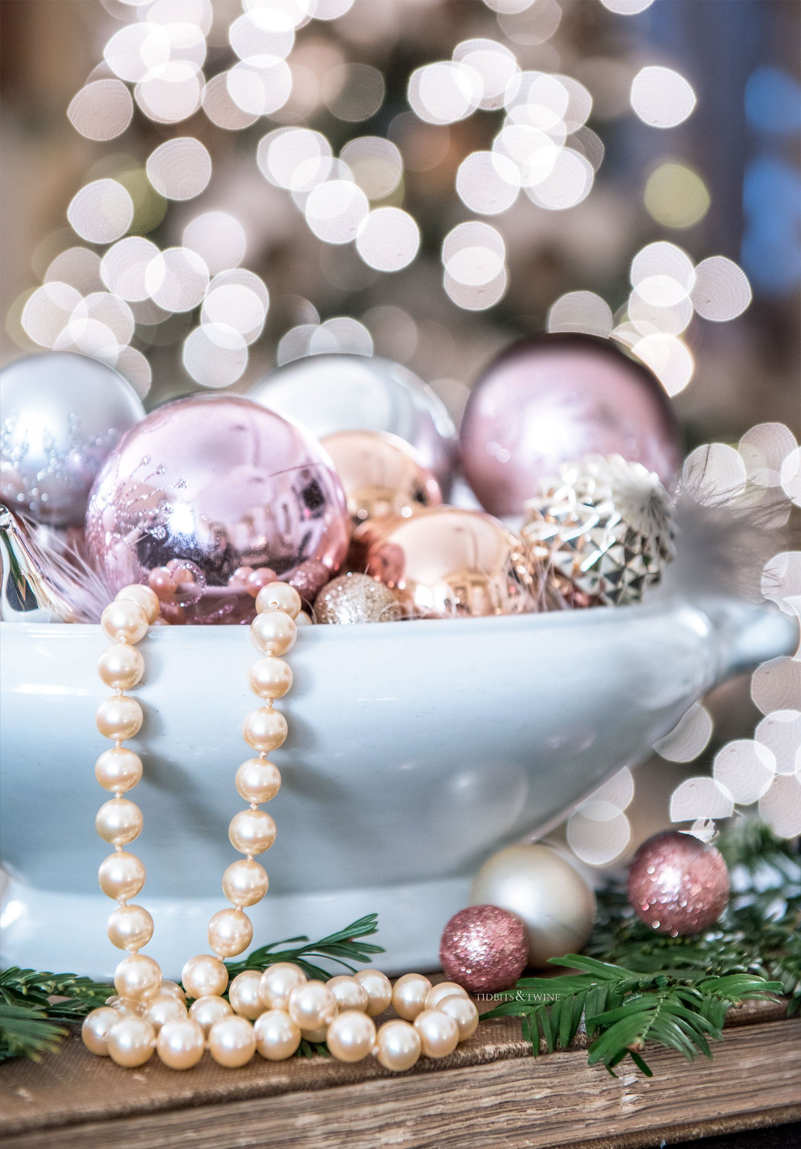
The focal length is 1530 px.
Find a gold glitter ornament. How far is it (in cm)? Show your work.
Pixel: (597, 533)
Endpoints: (543, 600), (648, 471)
Apparent size = sqrt((648 - 543)^2 + (600 - 471)^2) = 166 px
Actual size: about 4.3 cm
Distance from the camera = focal length * actual size / apparent size = 1530 * 4.3 / 166 = 39.6 cm
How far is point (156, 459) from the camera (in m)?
0.37
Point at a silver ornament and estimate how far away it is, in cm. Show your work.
Pixel: (364, 403)
Endpoints: (270, 374), (454, 435)
Apparent size = sqrt((454 - 270)^2 + (435 - 374)^2) = 194 px
Actual size: about 6.4 cm
Distance from the camera = focal length * actual size / apparent size = 1530 * 6.4 / 194 = 50.5 cm
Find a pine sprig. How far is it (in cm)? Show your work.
Pixel: (322, 948)
Endpoints: (227, 968), (380, 945)
Apparent size = sqrt((380 - 227)^2 + (968 - 945)^2) = 155 px
Actual size: about 3.5 cm
Distance from the camera = focal length * actual size / apparent size = 1530 * 3.5 / 155 = 34.5 cm
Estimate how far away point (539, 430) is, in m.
0.50
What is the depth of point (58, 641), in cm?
33.7
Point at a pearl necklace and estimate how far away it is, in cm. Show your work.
Pixel: (244, 886)
Endpoints: (119, 593), (292, 1052)
Apparent size = sqrt((292 - 119)^2 + (1052 - 593)^2) = 491 px
Actual size: about 10.4 cm
Distance from the camera = focal length * actual size / apparent size = 1530 * 10.4 / 491 = 32.4 cm
